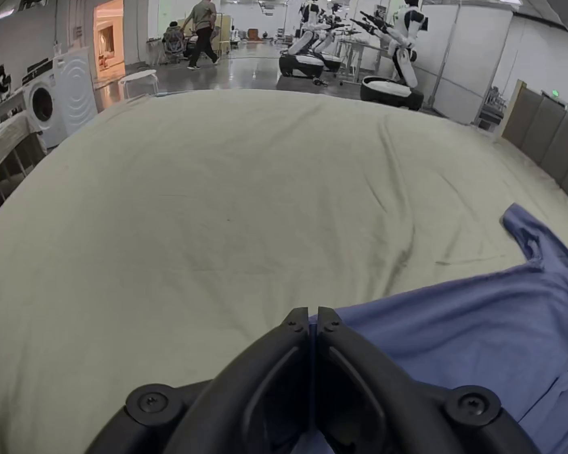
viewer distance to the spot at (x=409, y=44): 1.57 m.
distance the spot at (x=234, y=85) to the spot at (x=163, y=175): 3.23 m.
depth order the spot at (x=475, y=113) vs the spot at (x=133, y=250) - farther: The spot at (x=475, y=113).
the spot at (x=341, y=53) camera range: 4.00 m.
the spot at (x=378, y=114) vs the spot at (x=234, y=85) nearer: The spot at (x=378, y=114).
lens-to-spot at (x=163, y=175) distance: 0.35 m.
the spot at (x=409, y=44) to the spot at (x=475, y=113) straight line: 1.23 m.
